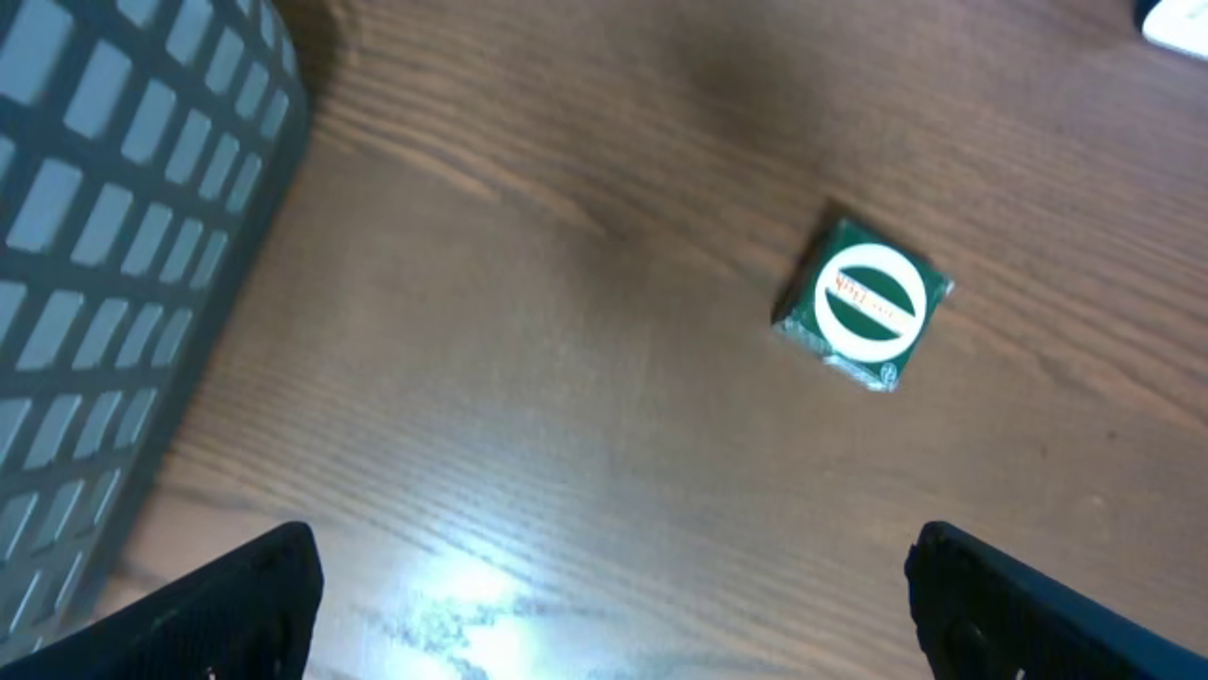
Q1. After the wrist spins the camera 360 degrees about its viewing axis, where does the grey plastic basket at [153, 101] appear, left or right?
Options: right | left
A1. left

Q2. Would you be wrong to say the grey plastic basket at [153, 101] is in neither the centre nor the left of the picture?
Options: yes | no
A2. yes

